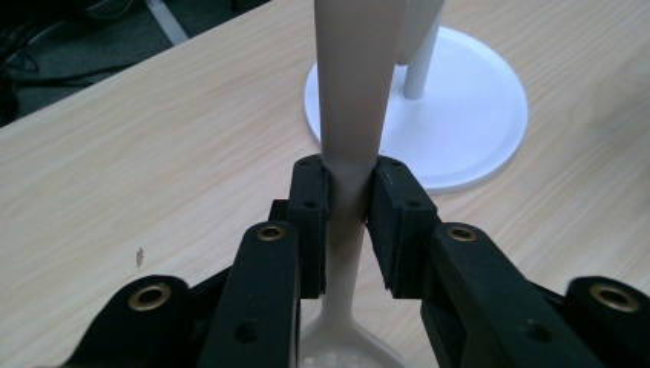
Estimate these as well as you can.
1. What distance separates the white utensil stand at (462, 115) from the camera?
30.4 centimetres.
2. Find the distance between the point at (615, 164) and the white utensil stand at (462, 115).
13.6 centimetres.
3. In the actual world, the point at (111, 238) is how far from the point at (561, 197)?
37.5 centimetres.
